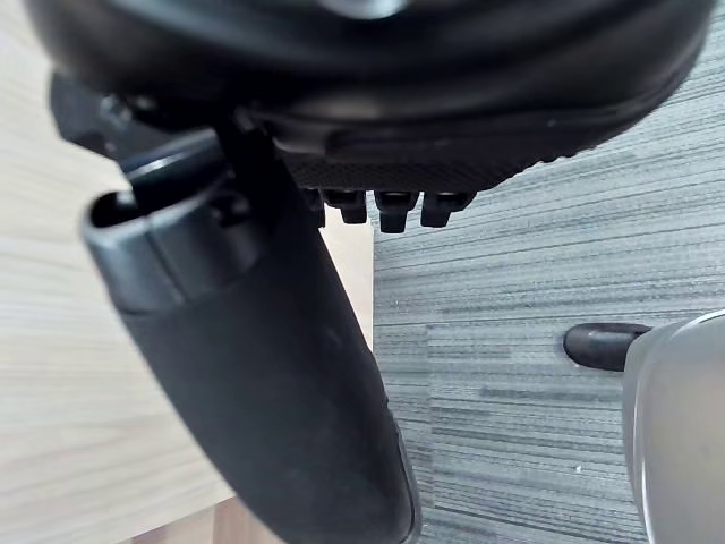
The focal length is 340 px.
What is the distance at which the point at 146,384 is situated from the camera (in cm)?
31.1

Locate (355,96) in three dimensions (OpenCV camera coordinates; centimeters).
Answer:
(-0.2, -2.5, 4.7)

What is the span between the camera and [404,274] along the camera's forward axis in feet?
2.346

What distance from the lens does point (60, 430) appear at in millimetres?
253

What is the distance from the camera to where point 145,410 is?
30.8 cm

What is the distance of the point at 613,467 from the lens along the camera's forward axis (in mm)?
493

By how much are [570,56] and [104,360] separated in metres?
0.358

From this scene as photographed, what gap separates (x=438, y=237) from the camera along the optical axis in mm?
689

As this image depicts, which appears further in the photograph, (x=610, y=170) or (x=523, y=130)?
(x=610, y=170)

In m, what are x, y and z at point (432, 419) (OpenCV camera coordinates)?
(0.115, 0.268, 0.636)

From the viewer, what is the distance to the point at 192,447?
1.125 ft

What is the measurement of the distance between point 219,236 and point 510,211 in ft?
2.133

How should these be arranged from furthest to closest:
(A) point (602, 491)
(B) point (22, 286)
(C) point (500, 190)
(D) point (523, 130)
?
1. (C) point (500, 190)
2. (A) point (602, 491)
3. (B) point (22, 286)
4. (D) point (523, 130)

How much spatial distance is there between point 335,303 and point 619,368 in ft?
1.903

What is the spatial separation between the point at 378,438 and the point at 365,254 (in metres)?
0.668

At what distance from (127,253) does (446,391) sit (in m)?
0.648

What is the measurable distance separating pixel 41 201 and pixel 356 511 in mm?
327

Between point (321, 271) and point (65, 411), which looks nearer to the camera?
point (321, 271)

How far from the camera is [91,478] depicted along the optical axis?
268 mm

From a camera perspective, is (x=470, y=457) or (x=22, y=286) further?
(x=470, y=457)

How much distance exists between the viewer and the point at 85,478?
264 millimetres

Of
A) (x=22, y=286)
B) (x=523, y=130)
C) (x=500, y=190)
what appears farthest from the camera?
(x=500, y=190)

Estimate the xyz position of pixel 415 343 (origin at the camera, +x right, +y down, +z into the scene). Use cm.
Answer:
(8.9, 13.5, 67.8)
